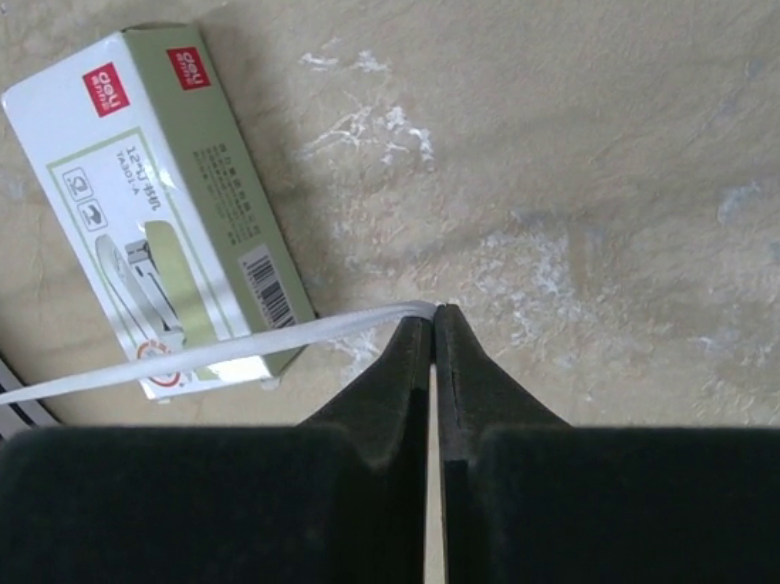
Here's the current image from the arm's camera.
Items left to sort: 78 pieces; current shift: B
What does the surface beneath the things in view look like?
It is a beige, worn-looking surface with rough whitish patches.
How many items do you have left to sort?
I have 78 pieces left to sort.
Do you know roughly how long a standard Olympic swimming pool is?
A standard Olympic swimming pool is 50 metres long.
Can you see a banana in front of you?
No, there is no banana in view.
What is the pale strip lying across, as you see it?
The pale strip passes across the lower end of the white and green box.
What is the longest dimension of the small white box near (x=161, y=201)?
9.2 cm
